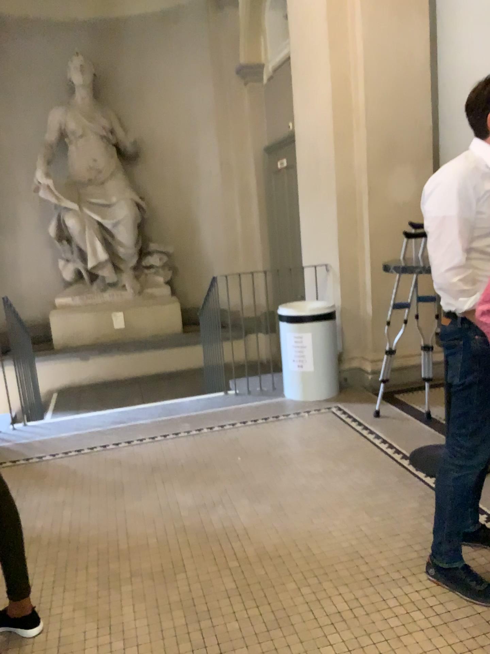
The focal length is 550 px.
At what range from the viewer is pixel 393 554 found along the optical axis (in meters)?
2.23

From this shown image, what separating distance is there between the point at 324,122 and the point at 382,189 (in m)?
0.69

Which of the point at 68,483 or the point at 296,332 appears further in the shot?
the point at 296,332

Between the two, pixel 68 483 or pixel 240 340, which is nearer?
pixel 68 483

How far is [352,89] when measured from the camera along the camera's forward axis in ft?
13.5

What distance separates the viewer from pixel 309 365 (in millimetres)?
4148

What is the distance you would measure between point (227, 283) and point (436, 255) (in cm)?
280

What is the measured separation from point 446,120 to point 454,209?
2924 millimetres

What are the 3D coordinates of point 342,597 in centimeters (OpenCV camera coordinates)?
(35, 100, 200)

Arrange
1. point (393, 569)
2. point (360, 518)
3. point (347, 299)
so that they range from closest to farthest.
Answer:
point (393, 569) < point (360, 518) < point (347, 299)

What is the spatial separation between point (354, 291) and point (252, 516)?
2.24m

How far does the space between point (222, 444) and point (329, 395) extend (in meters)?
1.09

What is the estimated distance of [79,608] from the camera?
6.77 ft

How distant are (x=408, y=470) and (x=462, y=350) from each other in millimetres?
1246

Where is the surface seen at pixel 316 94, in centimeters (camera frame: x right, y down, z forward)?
(55, -179, 424)

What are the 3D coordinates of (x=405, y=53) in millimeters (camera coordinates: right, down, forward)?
(1177, -1996, 4016)

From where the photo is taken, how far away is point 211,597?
206 cm

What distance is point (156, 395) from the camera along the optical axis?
15.9 ft

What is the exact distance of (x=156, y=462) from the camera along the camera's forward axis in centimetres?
330

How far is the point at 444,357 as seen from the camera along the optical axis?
1.90m

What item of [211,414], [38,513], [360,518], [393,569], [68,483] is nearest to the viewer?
[393,569]

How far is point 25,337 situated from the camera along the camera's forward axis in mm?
4367

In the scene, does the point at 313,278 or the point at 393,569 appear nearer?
the point at 393,569
